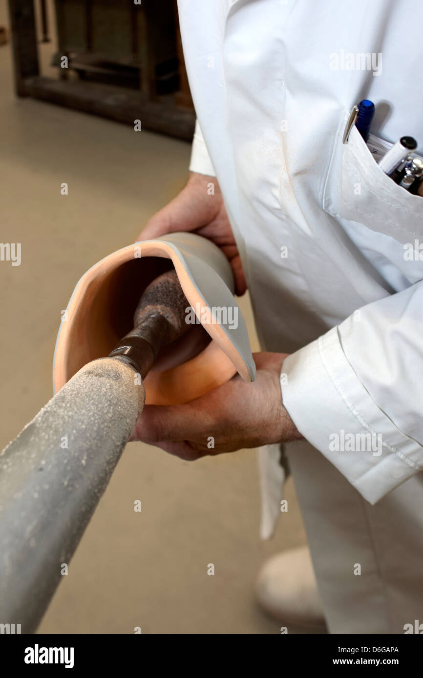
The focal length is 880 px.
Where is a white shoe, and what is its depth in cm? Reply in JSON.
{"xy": [290, 588], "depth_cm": 125.5}
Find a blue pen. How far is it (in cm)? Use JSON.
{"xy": [365, 117], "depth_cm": 75.6}
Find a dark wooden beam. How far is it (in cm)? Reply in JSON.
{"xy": [115, 105], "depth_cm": 252.0}
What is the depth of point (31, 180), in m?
2.235
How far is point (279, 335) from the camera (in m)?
1.028
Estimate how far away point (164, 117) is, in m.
2.442
